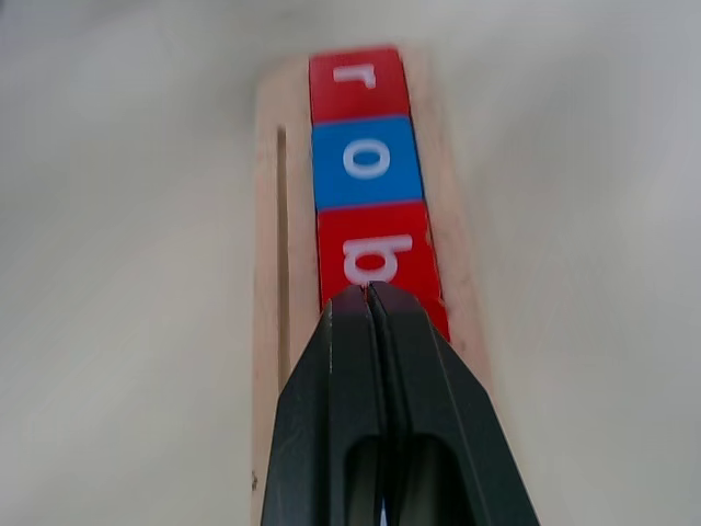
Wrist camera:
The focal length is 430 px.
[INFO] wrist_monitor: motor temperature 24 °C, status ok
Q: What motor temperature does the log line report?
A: The log line reports a motor temperature of 24 °C.
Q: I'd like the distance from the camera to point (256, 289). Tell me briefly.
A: Estimated at 123 mm.
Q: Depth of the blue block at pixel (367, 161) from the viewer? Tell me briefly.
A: Maybe 128 mm.
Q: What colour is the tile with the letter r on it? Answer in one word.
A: Red
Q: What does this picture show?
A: A dark gripper is over a wooden tray holding a row of red and blue letter tiles on a pale surface.
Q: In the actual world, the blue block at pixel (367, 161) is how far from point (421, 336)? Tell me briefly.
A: 73 mm
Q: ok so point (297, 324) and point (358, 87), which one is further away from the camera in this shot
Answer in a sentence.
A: Point (358, 87) is further away.
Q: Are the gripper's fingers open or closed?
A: Closed together
